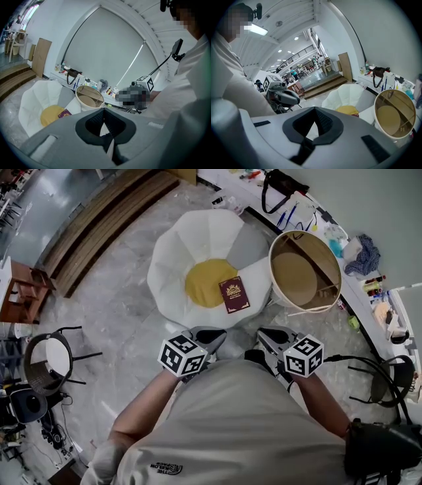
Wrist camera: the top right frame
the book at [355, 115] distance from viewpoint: 0.49 m
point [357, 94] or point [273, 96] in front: point [273, 96]
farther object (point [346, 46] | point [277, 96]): point [346, 46]
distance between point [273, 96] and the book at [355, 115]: 0.86 m
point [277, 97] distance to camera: 0.17 m
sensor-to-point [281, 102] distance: 0.18 m
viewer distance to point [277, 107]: 0.17 m
